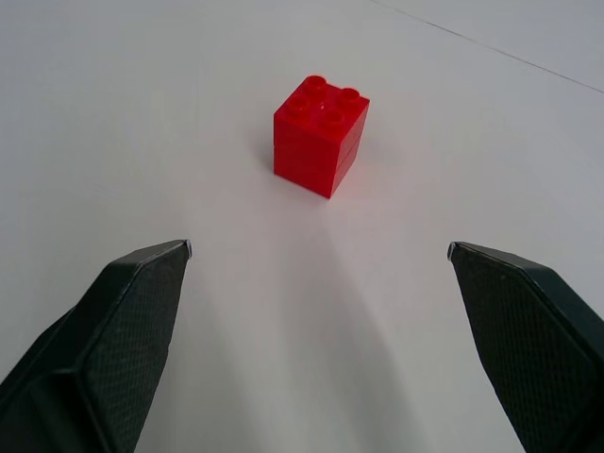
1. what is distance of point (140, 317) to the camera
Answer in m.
Around 0.070 meters.
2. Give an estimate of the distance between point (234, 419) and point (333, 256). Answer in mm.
Around 76 millimeters.
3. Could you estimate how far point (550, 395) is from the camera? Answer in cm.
Around 6.2 centimeters.
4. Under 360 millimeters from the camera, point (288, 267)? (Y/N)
Y.
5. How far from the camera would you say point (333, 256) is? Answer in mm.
Around 166 millimeters.
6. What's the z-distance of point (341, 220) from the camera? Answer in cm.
Around 17.7 centimeters.
